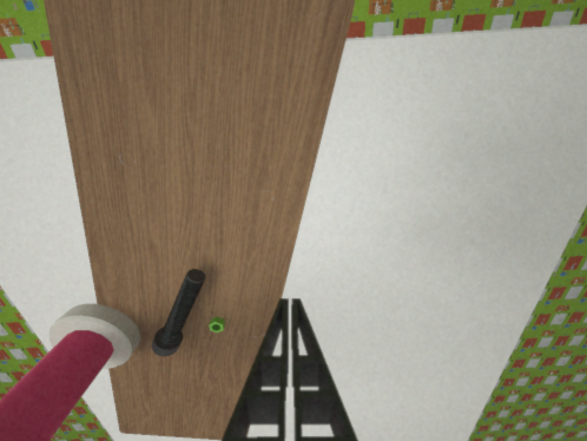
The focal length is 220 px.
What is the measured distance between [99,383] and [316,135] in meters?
0.447

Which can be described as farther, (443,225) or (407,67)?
(443,225)

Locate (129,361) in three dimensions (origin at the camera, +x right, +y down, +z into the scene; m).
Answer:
(-0.222, 0.191, 0.303)

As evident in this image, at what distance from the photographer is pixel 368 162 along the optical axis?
205 mm

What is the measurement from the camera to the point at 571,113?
0.637 feet

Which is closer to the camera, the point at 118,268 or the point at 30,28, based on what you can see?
the point at 118,268

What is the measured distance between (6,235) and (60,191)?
8.4 cm

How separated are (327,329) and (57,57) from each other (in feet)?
1.196

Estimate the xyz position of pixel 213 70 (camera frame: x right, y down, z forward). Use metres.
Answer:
(-0.061, -0.116, 0.173)

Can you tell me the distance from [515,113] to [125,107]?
0.327 meters

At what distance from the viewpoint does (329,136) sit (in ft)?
0.641

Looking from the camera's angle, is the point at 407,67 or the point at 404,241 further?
the point at 404,241

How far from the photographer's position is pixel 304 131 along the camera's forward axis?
0.632ft

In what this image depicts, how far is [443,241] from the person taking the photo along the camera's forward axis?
0.242 metres

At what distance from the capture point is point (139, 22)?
0.160 m

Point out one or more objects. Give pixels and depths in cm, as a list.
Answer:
- nut [217, 326]: 27.9 cm
- bolt [178, 315]: 24.0 cm

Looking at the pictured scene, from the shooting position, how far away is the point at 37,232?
0.223 m

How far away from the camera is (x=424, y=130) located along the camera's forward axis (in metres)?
0.196
